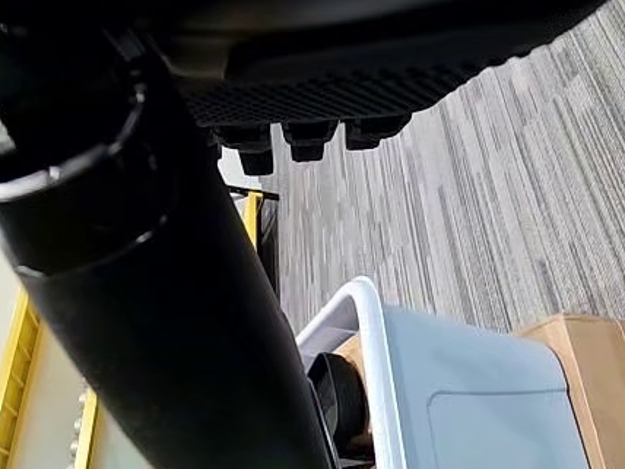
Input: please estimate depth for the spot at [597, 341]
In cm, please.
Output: 60.7 centimeters
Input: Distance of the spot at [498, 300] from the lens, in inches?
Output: 39.8 inches
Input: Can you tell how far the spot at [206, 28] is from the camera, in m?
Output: 0.054 meters
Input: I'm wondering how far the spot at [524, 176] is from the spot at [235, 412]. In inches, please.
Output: 41.6 inches
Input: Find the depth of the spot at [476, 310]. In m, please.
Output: 1.068 meters
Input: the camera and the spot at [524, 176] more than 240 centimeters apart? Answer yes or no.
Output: No
